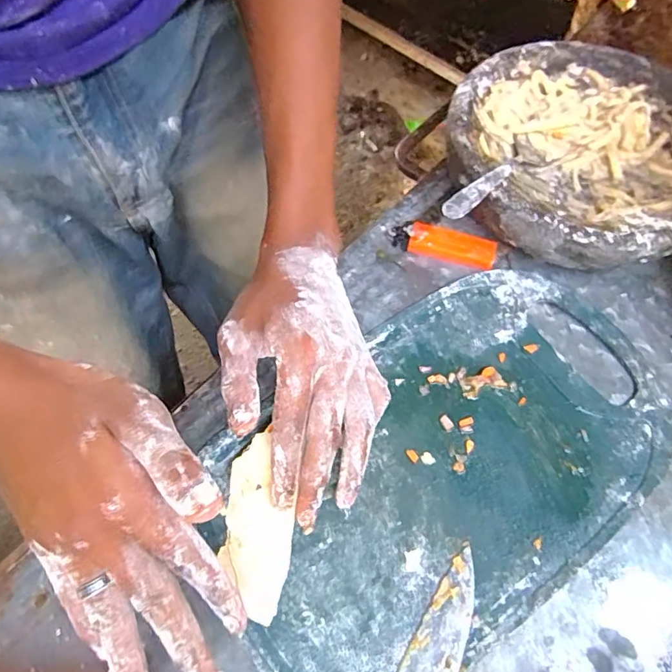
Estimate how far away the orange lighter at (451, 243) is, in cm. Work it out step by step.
Opposite edges: (392, 231), (496, 257)
True size ≈ 8.2 cm
Size in pixels = sqrt((496 - 392)^2 + (257 - 231)^2) = 107 px
Focal length ≈ 510 px
Depth = focal length * true size / size in pixels = 510 * 8.2 / 107 = 39.1 cm
